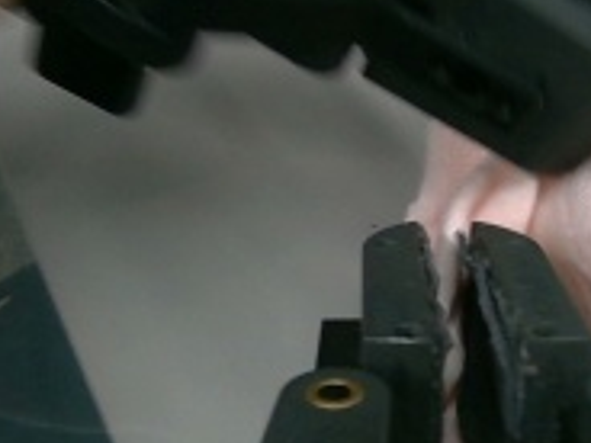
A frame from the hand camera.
**Question:** What's the spatial distance between point (383, 168) and point (460, 194), in centimetres?
**Answer:** approximately 5.0 centimeters

**Question:** I want to know how far point (547, 65) is from the camera. Report lengths in centimetres.
**Answer:** approximately 9.1 centimeters

**Question:** Estimate depth: point (460, 194). Report lengths in centimetres.
**Answer:** approximately 10.2 centimeters

**Question:** Range to point (114, 232), in centimetres?
**Answer:** approximately 16.1 centimeters

**Question:** What distance separates point (104, 219) from the camera, in centimetres?
**Answer:** approximately 16.5 centimeters

**Question:** From the camera's point of view, is point (191, 33) more than 20 centimeters away? True or false?
**Answer:** false

**Question:** How far is point (223, 380) from where the picture was taken, in centimetres?
**Answer:** approximately 13.4 centimeters

